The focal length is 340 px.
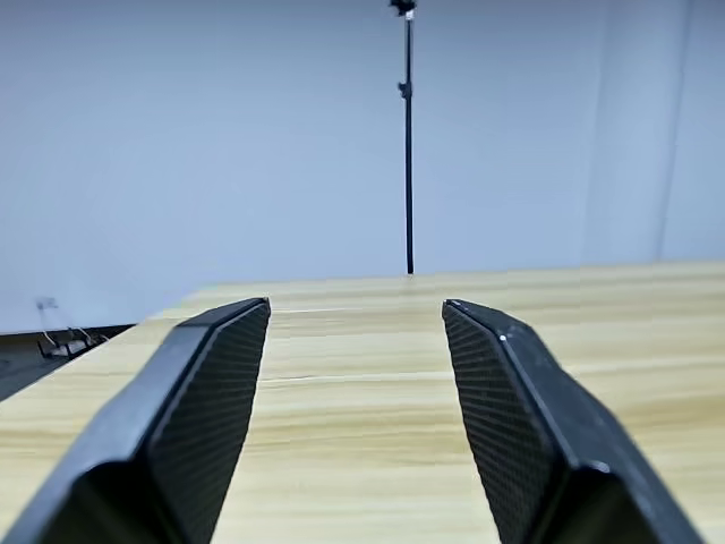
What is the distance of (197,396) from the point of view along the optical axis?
2.43 inches

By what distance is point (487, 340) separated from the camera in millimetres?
70

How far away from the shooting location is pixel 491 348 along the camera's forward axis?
6.9 cm

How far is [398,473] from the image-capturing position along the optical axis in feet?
0.873

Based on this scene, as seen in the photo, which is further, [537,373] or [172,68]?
[172,68]

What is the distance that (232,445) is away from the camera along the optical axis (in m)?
0.075

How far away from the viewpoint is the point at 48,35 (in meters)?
1.513

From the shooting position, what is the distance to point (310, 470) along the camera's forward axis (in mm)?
275

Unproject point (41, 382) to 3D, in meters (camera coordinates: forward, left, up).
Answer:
(0.444, 0.422, -0.119)

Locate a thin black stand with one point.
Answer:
(407, 136)

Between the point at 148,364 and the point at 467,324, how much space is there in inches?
2.64

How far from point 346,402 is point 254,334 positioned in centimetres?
28.9

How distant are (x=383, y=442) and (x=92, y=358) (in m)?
0.471

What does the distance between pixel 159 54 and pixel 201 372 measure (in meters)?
2.020

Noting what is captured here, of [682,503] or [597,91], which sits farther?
[597,91]

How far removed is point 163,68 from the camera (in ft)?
5.042

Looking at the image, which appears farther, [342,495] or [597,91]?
[597,91]

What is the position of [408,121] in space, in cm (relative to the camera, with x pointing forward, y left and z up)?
(85.5, -10.8, 42.2)
